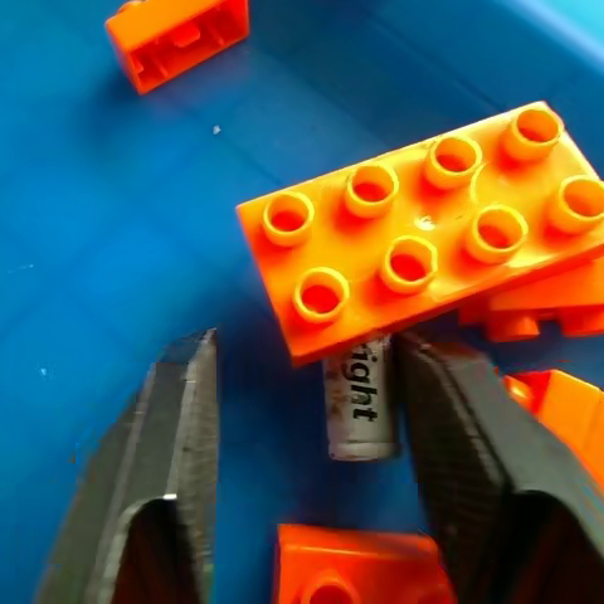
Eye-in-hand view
quick one: in the image, would the large orange plate brick located at 443,227 go down or up to get to the silver battery? -> Down
In the robot's view, is the large orange plate brick located at 443,227 wider than 2.7 inches? -> No
